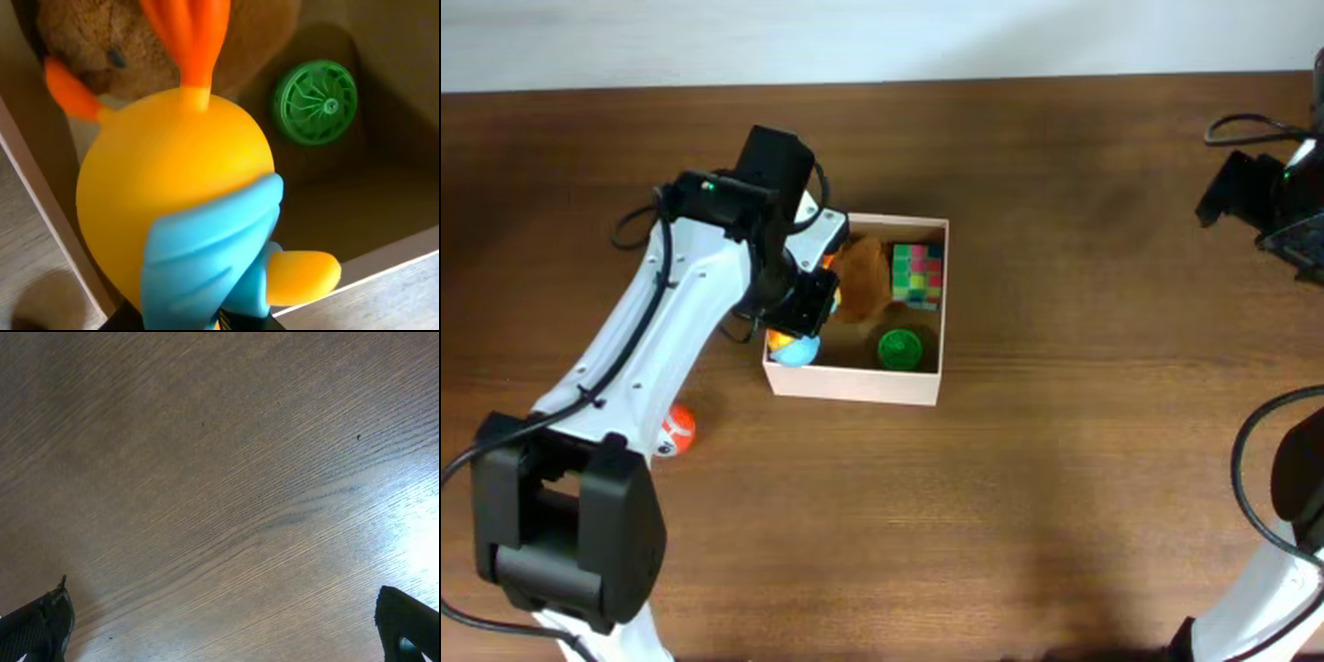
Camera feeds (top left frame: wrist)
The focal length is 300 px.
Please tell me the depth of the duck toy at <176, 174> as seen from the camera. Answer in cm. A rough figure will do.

Approximately 7 centimeters.

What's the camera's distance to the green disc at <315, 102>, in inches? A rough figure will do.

Maybe 7 inches.

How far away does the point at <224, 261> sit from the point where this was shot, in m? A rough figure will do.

0.07 meters.

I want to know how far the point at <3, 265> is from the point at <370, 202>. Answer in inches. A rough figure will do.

My estimate is 10 inches.

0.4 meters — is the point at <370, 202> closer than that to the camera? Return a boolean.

True

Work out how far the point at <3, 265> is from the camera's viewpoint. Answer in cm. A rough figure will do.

It's 20 centimeters away.

